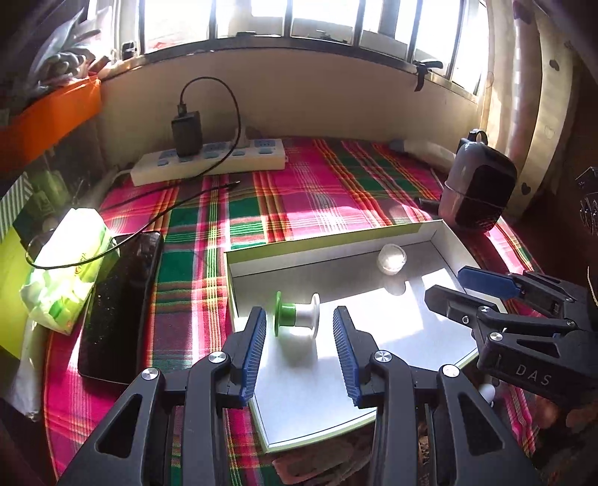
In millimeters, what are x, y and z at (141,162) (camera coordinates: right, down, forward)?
(-268, -157, 302)

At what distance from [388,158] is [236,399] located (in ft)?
1.57

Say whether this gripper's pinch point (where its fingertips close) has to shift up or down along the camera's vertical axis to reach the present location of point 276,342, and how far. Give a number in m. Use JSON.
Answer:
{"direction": "down", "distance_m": 0.032}

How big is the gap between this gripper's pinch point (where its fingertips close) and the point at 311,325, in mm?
27

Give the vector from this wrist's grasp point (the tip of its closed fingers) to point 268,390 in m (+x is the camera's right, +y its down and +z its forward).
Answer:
(-0.021, 0.060, 0.008)

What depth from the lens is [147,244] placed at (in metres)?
0.20

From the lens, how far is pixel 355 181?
1.097 feet

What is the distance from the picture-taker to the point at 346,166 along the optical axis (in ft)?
1.21

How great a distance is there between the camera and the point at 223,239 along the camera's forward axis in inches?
9.08

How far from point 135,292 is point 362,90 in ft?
1.69

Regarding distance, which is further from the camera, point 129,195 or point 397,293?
point 129,195

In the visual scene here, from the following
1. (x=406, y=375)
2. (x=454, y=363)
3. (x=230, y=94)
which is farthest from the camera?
(x=230, y=94)

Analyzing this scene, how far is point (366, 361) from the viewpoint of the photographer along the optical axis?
0.250 feet

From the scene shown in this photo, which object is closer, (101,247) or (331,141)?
(101,247)

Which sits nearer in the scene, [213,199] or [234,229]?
[234,229]

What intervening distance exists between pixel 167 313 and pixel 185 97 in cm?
38.4

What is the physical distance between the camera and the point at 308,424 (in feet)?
0.41

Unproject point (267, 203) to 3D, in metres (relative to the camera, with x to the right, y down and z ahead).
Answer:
(-0.039, -0.062, 0.274)

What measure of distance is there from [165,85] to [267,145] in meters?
0.24

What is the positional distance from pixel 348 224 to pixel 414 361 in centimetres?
16.5

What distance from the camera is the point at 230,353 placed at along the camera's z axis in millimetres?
82

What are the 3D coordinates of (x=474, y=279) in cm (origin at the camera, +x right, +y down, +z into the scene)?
(14.5, 2.1, 14.8)

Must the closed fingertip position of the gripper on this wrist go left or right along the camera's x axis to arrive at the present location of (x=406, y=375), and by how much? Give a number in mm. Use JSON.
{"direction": "right", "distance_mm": 37}

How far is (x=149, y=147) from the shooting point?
35.8cm

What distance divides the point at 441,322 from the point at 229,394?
0.657 feet

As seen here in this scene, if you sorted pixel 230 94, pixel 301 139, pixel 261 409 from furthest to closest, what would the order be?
pixel 301 139
pixel 230 94
pixel 261 409

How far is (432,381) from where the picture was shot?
63 millimetres
